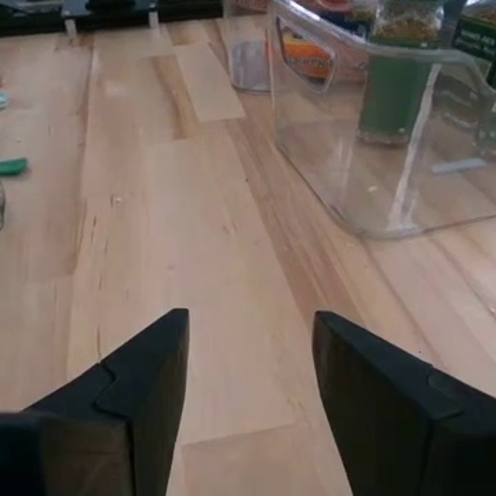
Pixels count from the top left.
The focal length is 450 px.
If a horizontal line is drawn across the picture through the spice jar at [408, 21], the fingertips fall below it.
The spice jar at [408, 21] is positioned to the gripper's right.
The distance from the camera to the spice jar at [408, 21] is 9.4 inches.
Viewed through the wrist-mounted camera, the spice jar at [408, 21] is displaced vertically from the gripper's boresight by 3.4 inches up.
